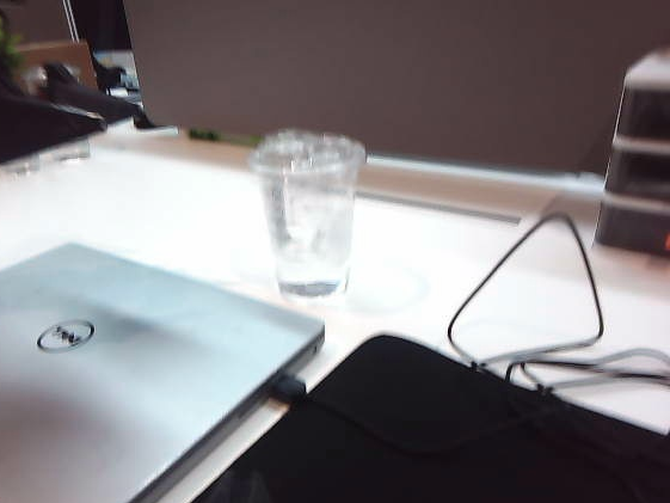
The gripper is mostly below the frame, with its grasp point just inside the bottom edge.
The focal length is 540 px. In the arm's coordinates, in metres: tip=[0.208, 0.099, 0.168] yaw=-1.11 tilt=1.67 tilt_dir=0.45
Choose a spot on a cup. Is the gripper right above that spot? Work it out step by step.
Cup: at (311, 216)
Where the gripper would land: below the image
Gap right in the image ≈ 0.015 m
Gap up in the image ≈ 0.333 m
Image right, in the arm's axes = (cos(yaw), sin(yaw)) = (cos(-1.11), sin(-1.11)) = (0.445, -0.896)
Image up, in the arm's axes = (-sin(yaw), cos(yaw)) = (0.896, 0.445)
Move = gap right × image right + gap up × image up = 0.015 × (0.445, -0.896) + 0.333 × (0.896, 0.445) = (0.305, 0.135) m
New position = tip + move = (0.208, 0.099) + (0.305, 0.135) = (0.513, 0.234) m
Distance to move = √(0.305² + 0.135²) = 0.334 m
Lined up (within 0.02 m)? 0.334 ≥ 0.02, so no
